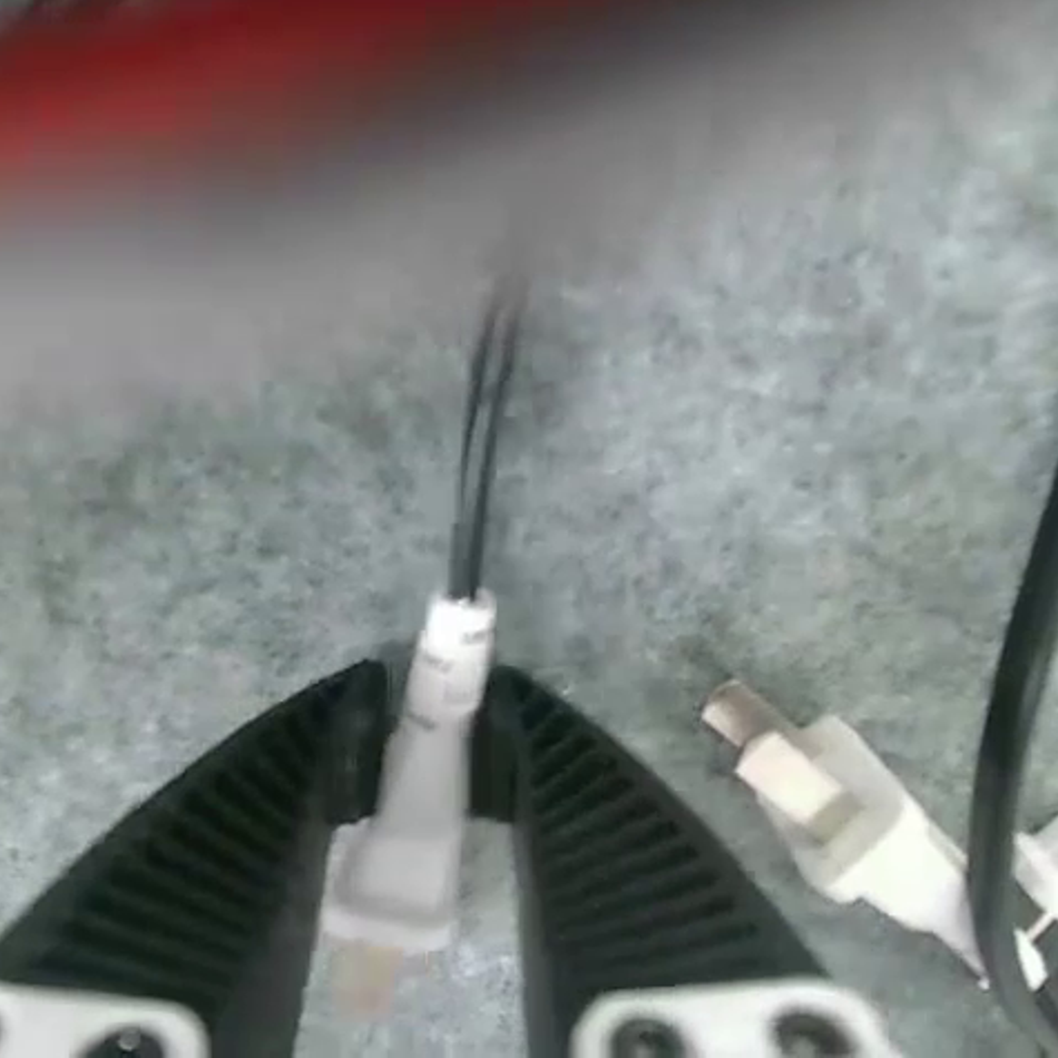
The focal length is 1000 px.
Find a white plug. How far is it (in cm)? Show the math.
Location: (858, 836)
Endpoints: (803, 874), (903, 786)
Span in the image = √((903 - 803)² + (874 - 786)²) = 133 px
Physical span ≈ 1.7 cm
Distance = focal length · physical span / span in the image = 1000 · 1.7 / 133 = 12.8 cm
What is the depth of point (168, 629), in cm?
12.2
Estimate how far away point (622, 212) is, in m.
0.104
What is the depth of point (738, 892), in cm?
8.8
